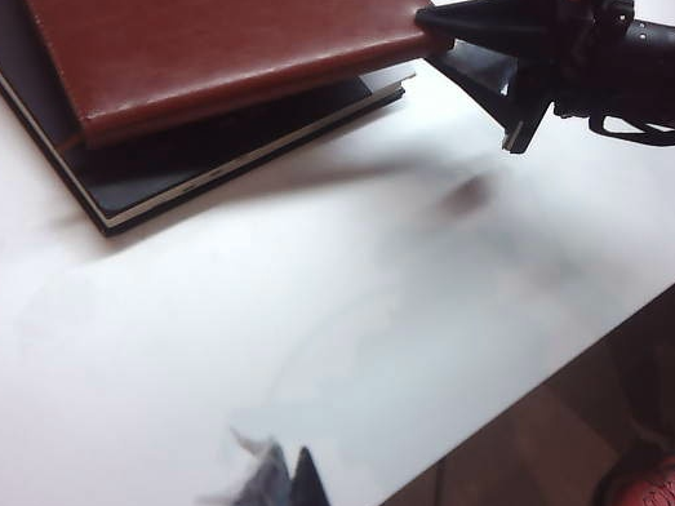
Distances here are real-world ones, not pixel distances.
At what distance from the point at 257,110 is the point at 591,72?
0.638 feet

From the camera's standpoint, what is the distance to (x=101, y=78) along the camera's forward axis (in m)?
0.287

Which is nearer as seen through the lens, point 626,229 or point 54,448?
point 54,448

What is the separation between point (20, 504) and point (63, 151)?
15.9 centimetres

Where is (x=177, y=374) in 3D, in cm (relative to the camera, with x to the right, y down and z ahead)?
(-7.8, 5.9, 28.8)

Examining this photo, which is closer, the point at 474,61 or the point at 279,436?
the point at 279,436

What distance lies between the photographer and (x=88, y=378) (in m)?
0.272

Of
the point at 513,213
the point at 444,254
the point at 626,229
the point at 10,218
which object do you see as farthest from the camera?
the point at 626,229

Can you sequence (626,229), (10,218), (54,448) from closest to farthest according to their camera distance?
(54,448)
(10,218)
(626,229)

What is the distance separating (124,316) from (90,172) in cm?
7.3

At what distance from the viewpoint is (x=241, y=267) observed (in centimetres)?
32.6

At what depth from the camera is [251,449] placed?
11.27 inches

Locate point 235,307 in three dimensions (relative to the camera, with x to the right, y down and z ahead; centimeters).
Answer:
(-5.4, 2.9, 31.4)

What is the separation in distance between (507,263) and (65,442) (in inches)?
11.31

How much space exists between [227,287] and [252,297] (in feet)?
0.047

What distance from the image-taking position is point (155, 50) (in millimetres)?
301

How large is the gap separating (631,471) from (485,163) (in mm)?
1154

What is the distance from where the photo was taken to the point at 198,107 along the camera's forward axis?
299mm

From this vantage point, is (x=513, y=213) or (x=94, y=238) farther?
(x=513, y=213)

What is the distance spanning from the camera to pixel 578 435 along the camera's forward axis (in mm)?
1324

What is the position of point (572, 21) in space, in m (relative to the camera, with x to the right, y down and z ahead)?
(0.124, -0.123, 0.306)

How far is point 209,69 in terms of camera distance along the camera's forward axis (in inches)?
11.92

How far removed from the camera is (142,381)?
28.0 cm
